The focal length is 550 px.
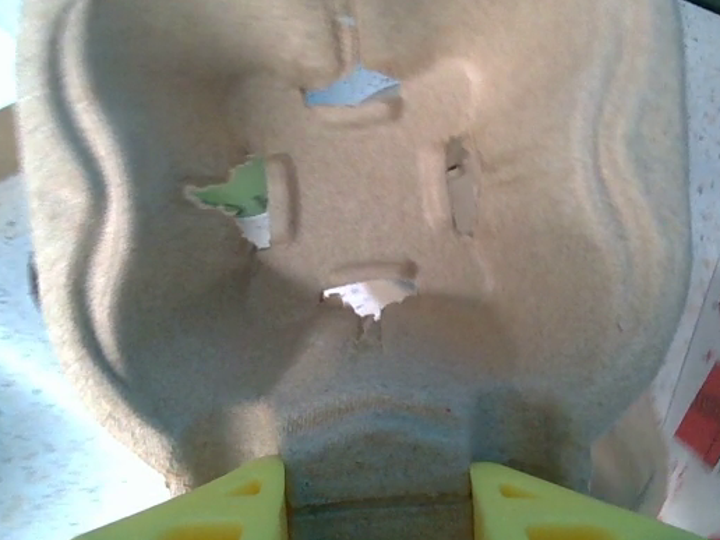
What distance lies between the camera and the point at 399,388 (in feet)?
0.303

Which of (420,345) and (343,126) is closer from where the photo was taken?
(420,345)

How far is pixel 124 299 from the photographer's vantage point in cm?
9.3

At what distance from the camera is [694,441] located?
264mm

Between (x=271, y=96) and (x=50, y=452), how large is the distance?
290mm

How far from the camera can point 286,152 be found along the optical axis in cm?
13.2

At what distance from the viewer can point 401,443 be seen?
0.087m

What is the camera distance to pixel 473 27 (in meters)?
0.106

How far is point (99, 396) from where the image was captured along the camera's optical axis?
0.089 m

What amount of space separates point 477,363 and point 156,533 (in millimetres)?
59

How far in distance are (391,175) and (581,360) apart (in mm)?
63

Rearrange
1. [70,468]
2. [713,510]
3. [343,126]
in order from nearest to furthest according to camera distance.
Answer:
[343,126] < [713,510] < [70,468]

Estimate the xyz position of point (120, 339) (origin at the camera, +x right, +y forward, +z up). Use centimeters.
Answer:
(-4.0, 9.2, -1.2)

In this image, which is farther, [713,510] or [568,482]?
[713,510]

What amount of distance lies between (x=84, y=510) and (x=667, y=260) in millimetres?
335

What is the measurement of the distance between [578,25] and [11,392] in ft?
1.185

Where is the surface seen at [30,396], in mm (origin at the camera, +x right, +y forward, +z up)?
(-197, 327, -76)

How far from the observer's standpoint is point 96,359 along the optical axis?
0.295 ft

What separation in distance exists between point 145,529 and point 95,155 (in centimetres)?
6.1

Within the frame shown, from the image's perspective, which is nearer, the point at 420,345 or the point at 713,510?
the point at 420,345

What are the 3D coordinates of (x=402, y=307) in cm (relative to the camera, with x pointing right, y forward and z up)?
(1.0, 12.3, -0.9)

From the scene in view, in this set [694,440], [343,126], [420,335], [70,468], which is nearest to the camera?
[420,335]

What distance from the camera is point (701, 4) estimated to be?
1.171 ft
